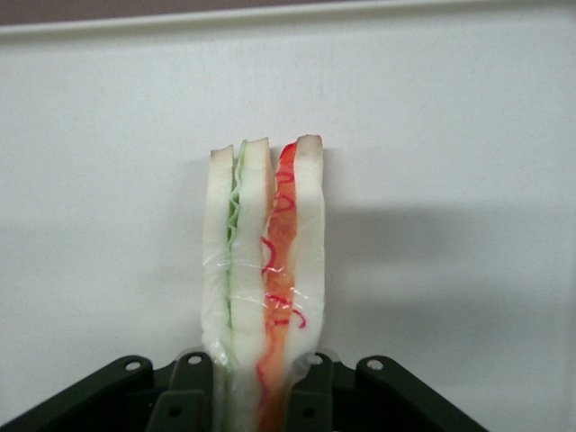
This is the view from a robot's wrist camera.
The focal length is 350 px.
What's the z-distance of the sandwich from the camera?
~11.9 cm
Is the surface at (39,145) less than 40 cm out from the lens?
Yes
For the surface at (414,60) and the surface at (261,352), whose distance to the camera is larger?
The surface at (414,60)
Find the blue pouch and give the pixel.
Not in this picture
